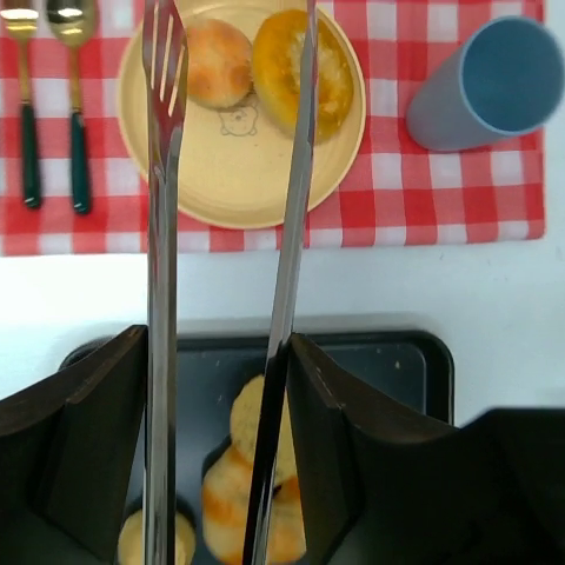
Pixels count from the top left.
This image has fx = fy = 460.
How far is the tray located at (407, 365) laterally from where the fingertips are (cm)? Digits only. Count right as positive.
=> 16.3
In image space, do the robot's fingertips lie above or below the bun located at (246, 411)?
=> above
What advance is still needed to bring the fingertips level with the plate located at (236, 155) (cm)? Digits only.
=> 24.8
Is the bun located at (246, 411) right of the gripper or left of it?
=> right
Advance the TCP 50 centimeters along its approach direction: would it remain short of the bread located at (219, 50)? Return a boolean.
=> false
